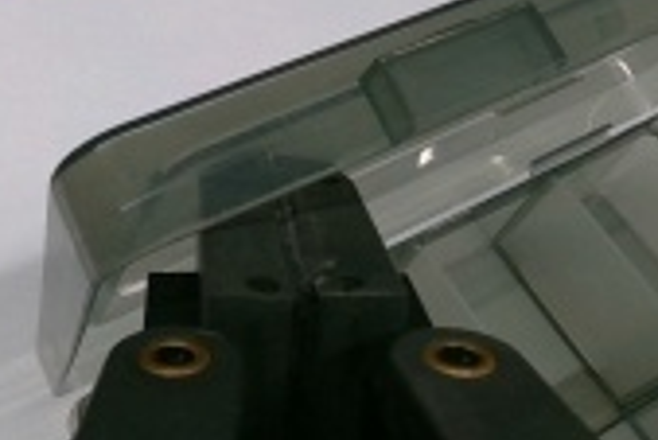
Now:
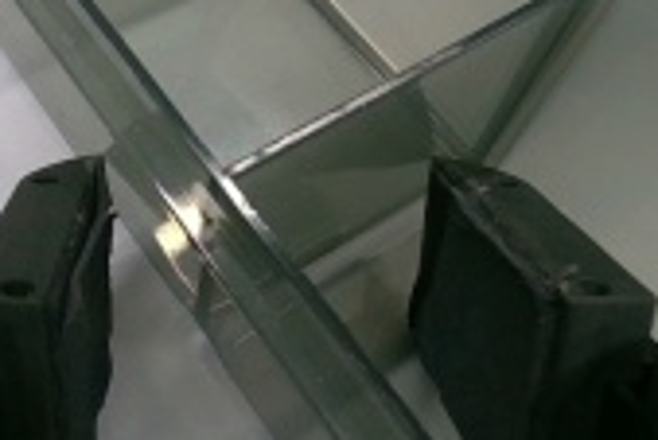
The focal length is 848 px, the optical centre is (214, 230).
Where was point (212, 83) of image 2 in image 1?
out of view
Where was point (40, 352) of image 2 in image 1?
on the gripper
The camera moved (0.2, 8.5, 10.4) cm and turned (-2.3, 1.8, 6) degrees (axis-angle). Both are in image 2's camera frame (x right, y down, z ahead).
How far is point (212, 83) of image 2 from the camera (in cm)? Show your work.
In image 1: out of view, so can't triangulate
Depth ≈ 12.8 cm
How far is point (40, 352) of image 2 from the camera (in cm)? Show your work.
In image 1: it moves with the camera, so can't triangulate
Depth ≈ 6.8 cm
